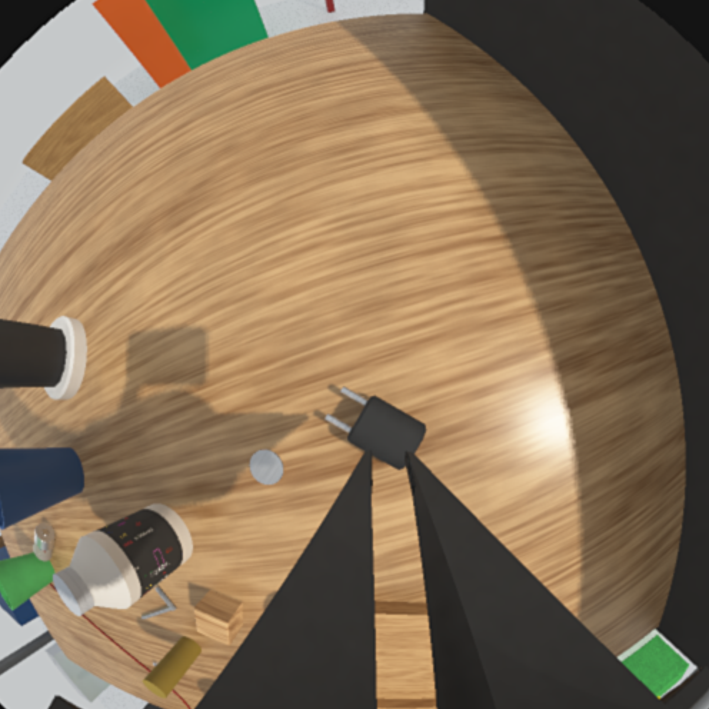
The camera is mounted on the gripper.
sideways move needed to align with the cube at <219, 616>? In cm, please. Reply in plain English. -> Measured left/right from the fingertips, the cube at <219, 616> sits 12.0 centimetres to the left.
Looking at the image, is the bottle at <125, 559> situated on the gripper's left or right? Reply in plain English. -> To line up with the bottle at <125, 559>, the gripper must shift left.
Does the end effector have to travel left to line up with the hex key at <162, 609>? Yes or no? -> yes
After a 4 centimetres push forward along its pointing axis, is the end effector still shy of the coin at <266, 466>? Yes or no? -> yes
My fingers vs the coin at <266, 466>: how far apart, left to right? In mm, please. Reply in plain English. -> The lateral move that lines the hand up with the coin at <266, 466> is 76 millimetres to the left.
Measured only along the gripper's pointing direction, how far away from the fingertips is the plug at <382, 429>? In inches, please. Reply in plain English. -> Moving straight along its axis, the tool tip reaches the level of the plug at <382, 429> after 2.0 inches.
